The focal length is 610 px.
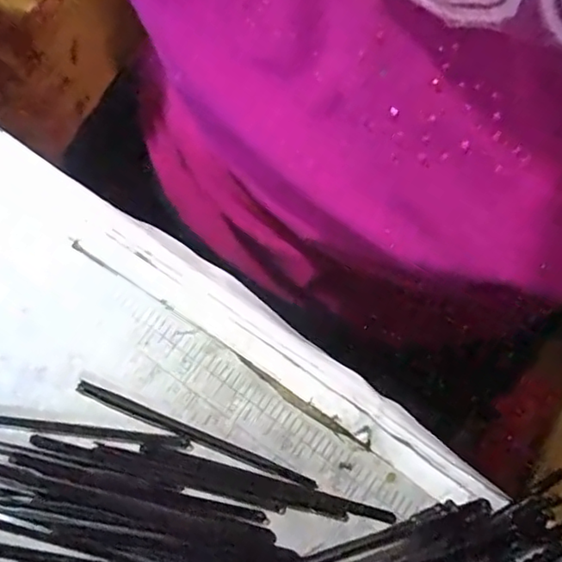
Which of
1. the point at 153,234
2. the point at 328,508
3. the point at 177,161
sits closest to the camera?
the point at 328,508

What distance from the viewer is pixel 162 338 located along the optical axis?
25.1cm

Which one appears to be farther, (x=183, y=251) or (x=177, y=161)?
(x=177, y=161)

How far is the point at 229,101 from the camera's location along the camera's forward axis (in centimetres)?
28.4

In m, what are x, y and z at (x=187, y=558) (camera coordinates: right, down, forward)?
(-0.035, 0.103, 0.227)

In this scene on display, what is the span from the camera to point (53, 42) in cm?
66.1

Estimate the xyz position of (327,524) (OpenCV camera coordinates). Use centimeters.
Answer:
(1.8, 9.3, 23.5)

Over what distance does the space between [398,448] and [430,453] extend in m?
0.013

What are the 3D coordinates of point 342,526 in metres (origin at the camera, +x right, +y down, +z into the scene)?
(0.023, 0.094, 0.235)

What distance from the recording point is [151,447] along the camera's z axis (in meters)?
0.239

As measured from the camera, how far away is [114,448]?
23.9cm

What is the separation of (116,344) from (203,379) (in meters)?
0.039

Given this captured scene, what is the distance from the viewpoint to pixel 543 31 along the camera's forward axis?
0.176 meters

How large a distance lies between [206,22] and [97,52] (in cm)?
51.9

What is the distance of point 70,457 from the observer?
0.781ft

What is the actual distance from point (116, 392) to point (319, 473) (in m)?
0.087

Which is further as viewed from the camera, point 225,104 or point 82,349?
point 225,104

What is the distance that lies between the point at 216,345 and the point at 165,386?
26 millimetres

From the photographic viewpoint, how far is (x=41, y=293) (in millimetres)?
254

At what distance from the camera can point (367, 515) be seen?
235 millimetres

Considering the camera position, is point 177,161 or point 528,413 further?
point 177,161

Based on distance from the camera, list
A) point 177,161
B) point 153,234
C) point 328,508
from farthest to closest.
point 177,161
point 153,234
point 328,508

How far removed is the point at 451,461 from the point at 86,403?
14.6 centimetres
